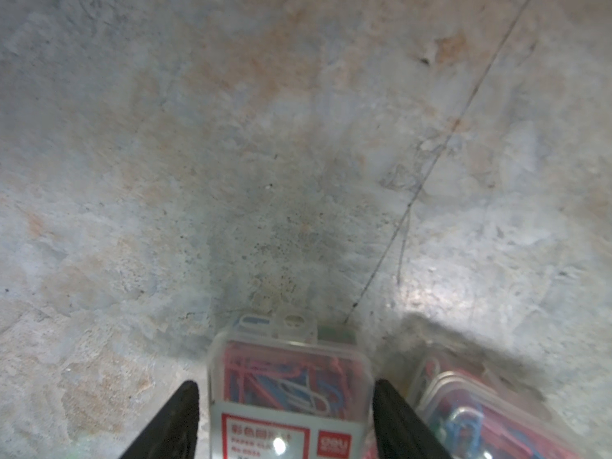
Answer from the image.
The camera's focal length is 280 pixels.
What's the distance to the box at (x=290, y=382) from the camera position? Measure in cm. Answer in JSON. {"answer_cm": 9}
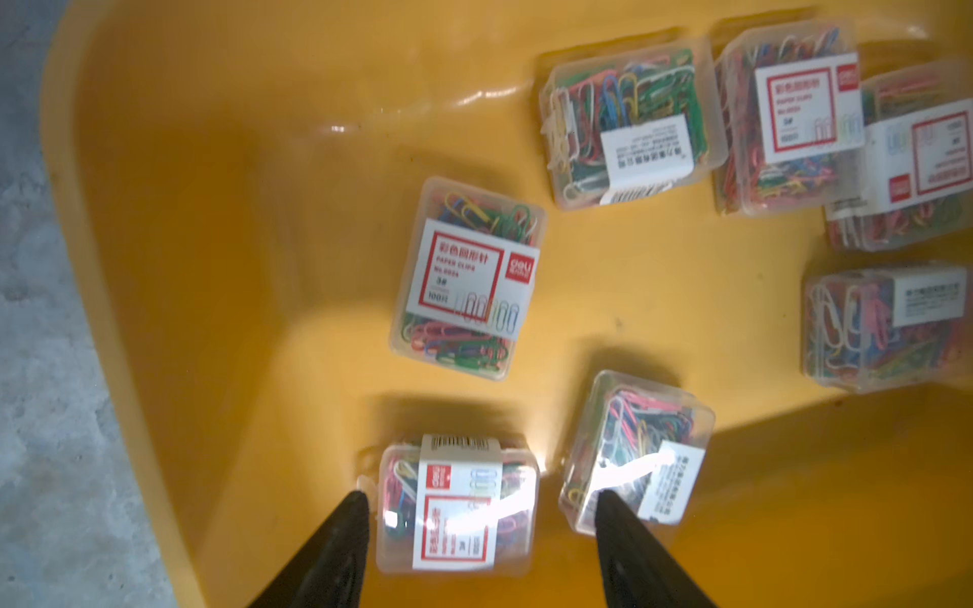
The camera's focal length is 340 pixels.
What's the distance to the yellow tray at (x=251, y=129) from the camera position? Measure in cm. Answer in JSON. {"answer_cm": 13}
